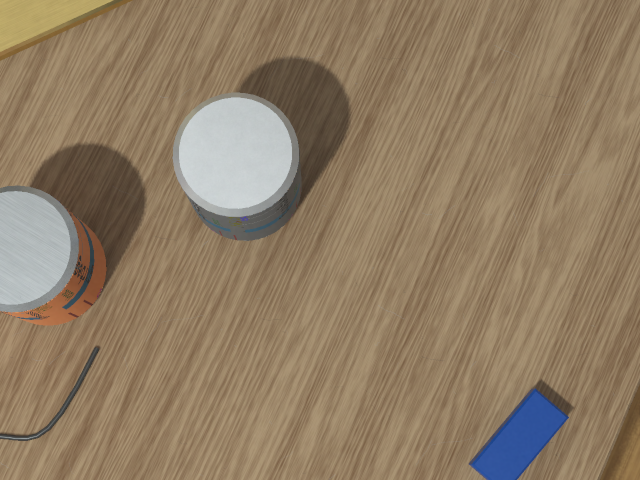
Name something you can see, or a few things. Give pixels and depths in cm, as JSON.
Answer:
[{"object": "block", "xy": [519, 438], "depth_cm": 84.7}]

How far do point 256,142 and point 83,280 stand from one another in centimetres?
13.6

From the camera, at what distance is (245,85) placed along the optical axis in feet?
2.95

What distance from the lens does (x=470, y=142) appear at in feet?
2.93

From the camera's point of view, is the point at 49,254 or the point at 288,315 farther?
the point at 288,315

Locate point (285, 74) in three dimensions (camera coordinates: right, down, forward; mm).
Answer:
(-23, -111, 900)

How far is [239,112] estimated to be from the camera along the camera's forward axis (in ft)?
2.57

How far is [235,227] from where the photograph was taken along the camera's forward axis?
821mm

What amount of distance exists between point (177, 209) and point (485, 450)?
254mm

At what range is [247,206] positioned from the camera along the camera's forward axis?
776mm

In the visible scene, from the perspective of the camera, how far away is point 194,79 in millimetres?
899

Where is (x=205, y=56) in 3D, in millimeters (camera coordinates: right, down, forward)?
(-77, -123, 902)

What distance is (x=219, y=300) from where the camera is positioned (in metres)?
0.88

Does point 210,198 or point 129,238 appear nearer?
point 210,198

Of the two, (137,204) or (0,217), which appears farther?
(137,204)

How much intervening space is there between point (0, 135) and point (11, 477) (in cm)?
22.5

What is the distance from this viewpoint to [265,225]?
0.83m

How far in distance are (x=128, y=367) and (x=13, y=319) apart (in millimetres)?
82
